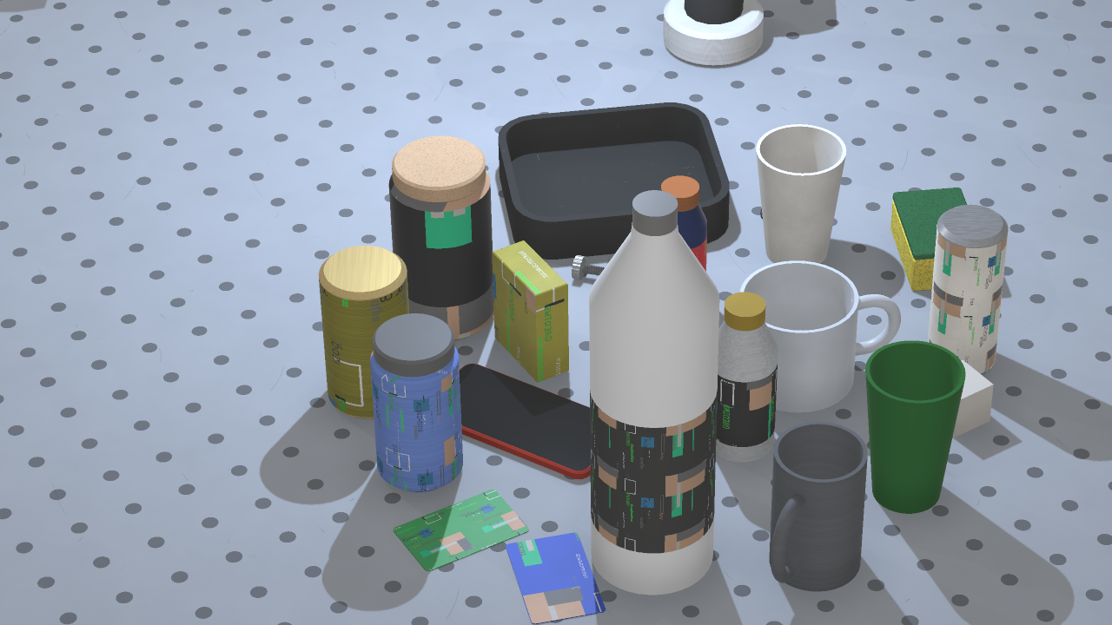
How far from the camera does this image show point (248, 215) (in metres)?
2.488

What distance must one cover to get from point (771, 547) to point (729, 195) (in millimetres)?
466

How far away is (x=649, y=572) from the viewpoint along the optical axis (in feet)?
6.905

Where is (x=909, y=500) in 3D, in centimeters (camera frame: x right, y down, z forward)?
(25.7, 13.7, 217.3)

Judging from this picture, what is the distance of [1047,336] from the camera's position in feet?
7.696

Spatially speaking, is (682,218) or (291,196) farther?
(291,196)

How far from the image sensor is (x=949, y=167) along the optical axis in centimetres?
253.0

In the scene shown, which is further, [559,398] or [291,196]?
[291,196]

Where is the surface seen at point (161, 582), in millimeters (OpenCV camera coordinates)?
(-283, 193, 2136)

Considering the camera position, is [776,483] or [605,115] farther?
[605,115]

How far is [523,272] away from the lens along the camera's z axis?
2.279 meters

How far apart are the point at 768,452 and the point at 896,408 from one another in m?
0.154

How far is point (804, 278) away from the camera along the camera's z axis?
230.5 centimetres

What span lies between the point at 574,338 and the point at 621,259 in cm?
37.6

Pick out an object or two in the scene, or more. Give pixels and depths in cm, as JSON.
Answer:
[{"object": "bolt", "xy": [584, 268], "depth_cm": 240.5}, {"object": "tray", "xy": [601, 173], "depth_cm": 252.5}]

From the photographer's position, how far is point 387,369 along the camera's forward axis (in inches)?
84.30

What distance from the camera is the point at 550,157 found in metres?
2.544

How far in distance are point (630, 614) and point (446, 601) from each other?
0.130 meters
